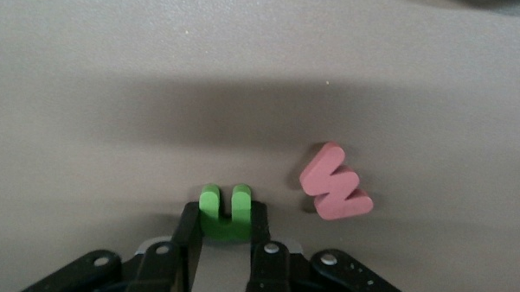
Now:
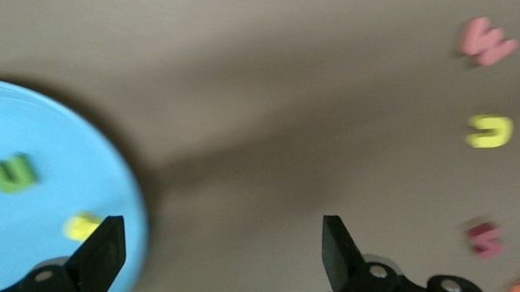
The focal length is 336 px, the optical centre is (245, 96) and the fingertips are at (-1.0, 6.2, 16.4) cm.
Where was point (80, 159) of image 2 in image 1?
out of view
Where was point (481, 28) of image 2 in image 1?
[333, 162]
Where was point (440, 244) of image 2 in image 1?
out of view
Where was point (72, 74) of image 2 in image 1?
out of view
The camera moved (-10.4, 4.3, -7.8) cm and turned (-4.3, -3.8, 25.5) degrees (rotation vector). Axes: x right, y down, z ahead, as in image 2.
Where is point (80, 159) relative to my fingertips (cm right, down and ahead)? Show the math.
In image 1: out of view, so can't triangulate
Estimated depth ~ 22.5 cm
Right of the camera ~ -11.2 cm
Down from the camera ~ 4.3 cm
From the fingertips = (right, down, depth) - fingertips = (-11.2, 4.3, 22.5) - (-1.0, 6.2, 16.4) = (-10.2, -1.9, 6.1) cm
Between the fingers? no
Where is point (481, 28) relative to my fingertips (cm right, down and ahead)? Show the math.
In image 1: (333, 162)
Lens distortion: small
Corrected for the turn = (333, 162) rotated by (4.3, 3.8, -25.5) degrees = (371, 88)
Shift in x = 371 - 481 = -110 px
Pixels from centre = 371 - 245 = 126 px
Depth = (focal length * move right - pixels from centre * move ahead) / shift = (336 * (-10.4) - 126 * (-7.8)) / (-110) = (-3494.4 - (-982.8)) / (-110) = -2511.6 / (-110) = 22.8 cm
Right of the camera ~ 16.2 cm
Down from the camera ~ -4.7 cm
From the fingertips = (right, down, depth) - fingertips = (16.2, -4.7, 22.8) - (-1.0, 6.2, 16.4) = (17.2, -10.9, 6.4) cm
Between the fingers? no
